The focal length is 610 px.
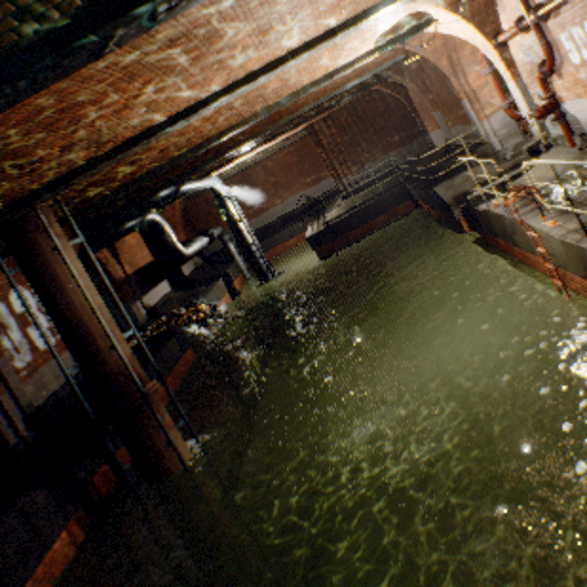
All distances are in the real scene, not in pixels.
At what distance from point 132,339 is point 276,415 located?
21.1 feet

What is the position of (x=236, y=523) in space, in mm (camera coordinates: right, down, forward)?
(-1429, 5888, 17309)

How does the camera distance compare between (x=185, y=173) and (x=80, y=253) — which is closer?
(x=185, y=173)

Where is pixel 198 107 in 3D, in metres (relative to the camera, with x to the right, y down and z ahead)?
(-1.40, -2.81, 8.84)

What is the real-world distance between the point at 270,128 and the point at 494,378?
32.6ft

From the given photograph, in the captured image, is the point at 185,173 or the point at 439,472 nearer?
the point at 439,472

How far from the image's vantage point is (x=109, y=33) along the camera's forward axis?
4072mm

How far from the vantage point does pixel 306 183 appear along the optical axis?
38417 millimetres

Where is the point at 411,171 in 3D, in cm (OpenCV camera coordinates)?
(554, -576, 2752)

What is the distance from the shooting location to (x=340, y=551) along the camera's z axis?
588 inches

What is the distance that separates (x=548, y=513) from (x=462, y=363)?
310 inches

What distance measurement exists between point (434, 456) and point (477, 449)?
1.24 metres

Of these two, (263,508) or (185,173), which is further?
(185,173)

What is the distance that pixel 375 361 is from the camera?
24.6 m

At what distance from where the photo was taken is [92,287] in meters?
12.1

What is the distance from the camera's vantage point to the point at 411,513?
14779 mm

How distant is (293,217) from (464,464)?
25302 mm

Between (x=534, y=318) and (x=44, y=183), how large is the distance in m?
11.3

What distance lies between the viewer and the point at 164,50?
22.1ft

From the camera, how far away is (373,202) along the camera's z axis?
2637 cm

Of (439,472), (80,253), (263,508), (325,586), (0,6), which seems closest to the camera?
(0,6)

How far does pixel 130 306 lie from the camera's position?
969 inches

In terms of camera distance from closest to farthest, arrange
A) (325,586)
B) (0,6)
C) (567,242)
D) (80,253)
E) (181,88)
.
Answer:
(0,6) → (181,88) → (567,242) → (325,586) → (80,253)
